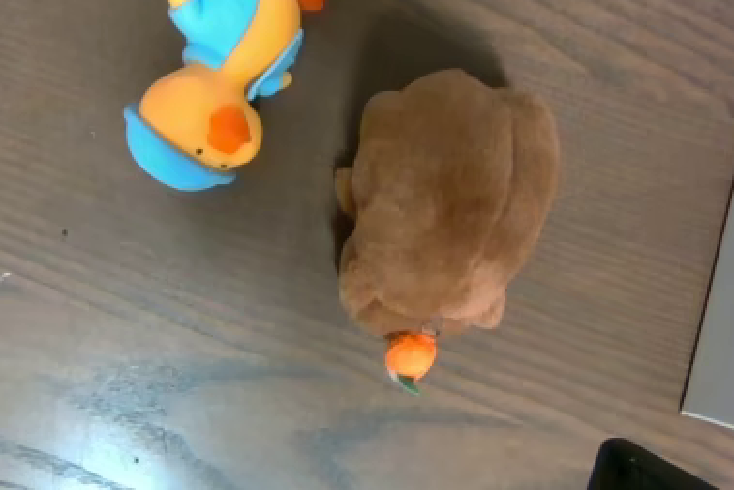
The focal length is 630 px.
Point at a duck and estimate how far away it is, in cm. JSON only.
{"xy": [212, 76], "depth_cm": 25.6}
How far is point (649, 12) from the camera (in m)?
0.328
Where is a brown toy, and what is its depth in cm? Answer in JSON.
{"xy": [450, 202], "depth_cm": 22.5}
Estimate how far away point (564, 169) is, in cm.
31.9
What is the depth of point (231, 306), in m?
0.298
